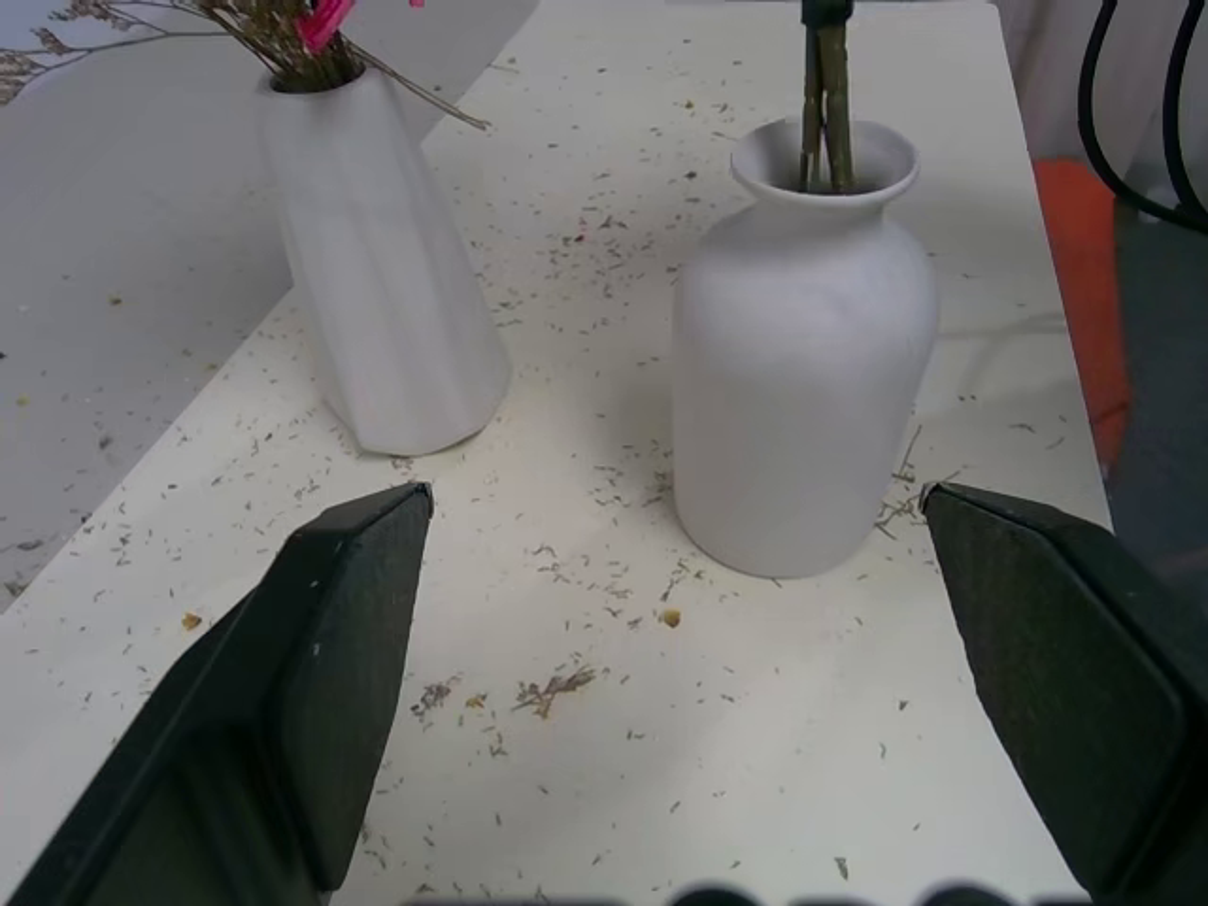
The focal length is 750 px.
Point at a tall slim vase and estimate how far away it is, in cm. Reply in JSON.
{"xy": [376, 284], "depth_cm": 23.7}
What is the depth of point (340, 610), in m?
0.071
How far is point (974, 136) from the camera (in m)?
0.441
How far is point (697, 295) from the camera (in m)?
0.195
